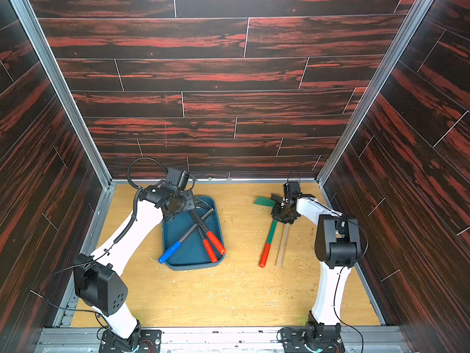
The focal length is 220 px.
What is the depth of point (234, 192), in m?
1.189
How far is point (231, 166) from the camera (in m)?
1.190
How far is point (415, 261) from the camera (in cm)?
70.3
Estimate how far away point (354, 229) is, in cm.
58.6
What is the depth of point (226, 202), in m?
1.132
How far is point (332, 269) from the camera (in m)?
0.593
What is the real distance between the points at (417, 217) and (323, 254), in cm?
37.4
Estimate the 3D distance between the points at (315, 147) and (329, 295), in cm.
74.1
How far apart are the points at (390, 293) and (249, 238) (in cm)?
53.1
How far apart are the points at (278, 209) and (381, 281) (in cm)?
45.8
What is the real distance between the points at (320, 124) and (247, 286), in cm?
75.1
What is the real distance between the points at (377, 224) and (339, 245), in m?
0.422
